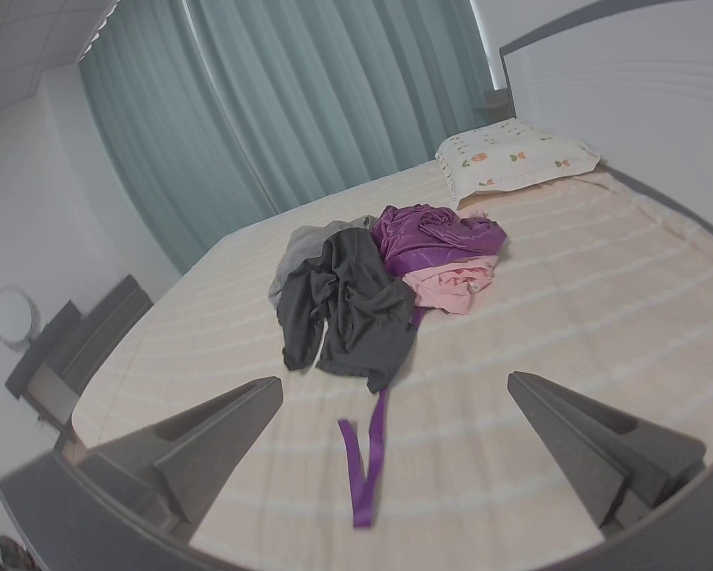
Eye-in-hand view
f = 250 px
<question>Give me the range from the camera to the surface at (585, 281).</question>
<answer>The camera is 283 mm from the surface at (585, 281).</answer>
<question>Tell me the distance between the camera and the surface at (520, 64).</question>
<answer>Depth: 612 mm.</answer>
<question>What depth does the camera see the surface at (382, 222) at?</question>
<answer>Maybe 508 mm.</answer>
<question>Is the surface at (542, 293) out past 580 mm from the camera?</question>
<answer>no</answer>
